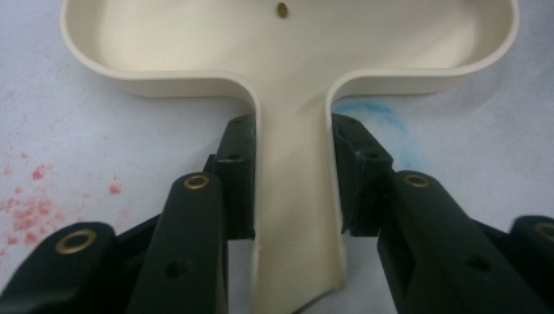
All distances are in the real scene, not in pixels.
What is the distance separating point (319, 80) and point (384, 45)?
3.2 centimetres

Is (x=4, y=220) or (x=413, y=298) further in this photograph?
(x=4, y=220)

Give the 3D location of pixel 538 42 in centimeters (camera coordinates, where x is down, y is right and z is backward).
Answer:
(-5.1, 11.6, -12.5)

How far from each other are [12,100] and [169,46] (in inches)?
2.89

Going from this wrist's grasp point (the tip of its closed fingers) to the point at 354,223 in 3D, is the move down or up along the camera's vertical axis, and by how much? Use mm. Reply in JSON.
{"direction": "down", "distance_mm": 22}

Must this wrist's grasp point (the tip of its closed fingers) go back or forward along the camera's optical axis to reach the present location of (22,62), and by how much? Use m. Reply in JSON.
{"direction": "forward", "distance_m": 0.020}

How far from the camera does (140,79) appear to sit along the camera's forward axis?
0.093 metres

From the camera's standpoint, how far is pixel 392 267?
69 millimetres

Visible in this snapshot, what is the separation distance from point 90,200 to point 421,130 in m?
0.135

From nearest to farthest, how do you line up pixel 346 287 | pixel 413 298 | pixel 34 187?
pixel 413 298, pixel 346 287, pixel 34 187

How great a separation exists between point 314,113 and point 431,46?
0.057m

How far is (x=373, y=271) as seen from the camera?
0.319 feet

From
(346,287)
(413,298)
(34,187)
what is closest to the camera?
(413,298)

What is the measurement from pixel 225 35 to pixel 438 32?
0.290 ft

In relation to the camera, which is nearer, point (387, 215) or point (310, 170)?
point (387, 215)

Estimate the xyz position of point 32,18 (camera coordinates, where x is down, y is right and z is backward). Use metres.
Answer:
(-0.066, -0.117, -0.134)

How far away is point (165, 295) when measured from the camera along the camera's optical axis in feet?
0.135

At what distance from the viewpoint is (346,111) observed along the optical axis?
0.109 meters

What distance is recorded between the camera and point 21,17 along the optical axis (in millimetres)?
135

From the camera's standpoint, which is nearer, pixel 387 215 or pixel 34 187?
pixel 387 215

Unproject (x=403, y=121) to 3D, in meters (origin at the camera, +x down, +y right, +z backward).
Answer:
(-0.015, 0.052, -0.116)

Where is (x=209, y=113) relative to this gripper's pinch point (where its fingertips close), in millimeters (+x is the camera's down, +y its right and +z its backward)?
(-14, -33, -10)

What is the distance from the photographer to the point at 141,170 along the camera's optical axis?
113 millimetres

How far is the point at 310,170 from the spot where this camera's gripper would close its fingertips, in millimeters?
13

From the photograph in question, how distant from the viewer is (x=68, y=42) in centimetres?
9.8

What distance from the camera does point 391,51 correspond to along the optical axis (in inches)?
4.49

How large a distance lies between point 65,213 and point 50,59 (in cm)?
7.2
